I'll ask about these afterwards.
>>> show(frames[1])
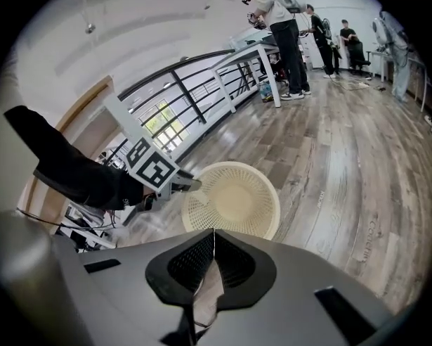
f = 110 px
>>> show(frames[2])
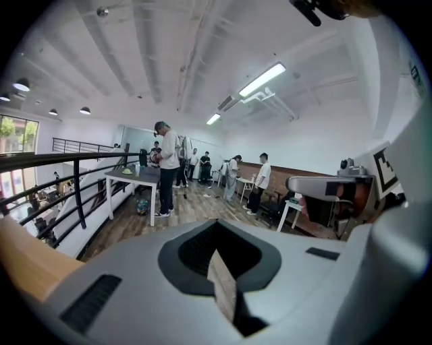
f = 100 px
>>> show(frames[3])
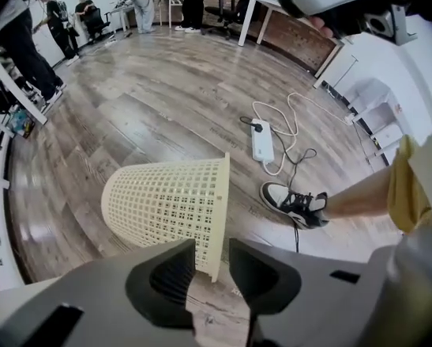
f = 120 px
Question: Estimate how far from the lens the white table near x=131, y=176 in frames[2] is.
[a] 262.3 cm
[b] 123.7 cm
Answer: b

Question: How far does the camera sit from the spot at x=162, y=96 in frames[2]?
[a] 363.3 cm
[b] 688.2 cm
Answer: a

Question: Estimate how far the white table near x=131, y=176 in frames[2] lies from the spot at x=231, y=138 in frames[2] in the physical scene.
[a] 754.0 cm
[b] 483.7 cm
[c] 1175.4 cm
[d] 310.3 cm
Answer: b

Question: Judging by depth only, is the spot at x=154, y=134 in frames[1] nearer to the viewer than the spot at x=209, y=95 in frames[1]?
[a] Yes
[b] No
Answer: a

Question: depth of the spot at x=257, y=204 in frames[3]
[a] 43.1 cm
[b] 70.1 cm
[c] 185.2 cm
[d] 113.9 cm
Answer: a

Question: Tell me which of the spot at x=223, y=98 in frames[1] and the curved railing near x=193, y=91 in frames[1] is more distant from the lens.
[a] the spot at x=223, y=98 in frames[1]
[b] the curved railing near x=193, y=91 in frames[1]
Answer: a

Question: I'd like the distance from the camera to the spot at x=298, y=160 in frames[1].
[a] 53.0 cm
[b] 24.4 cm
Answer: a

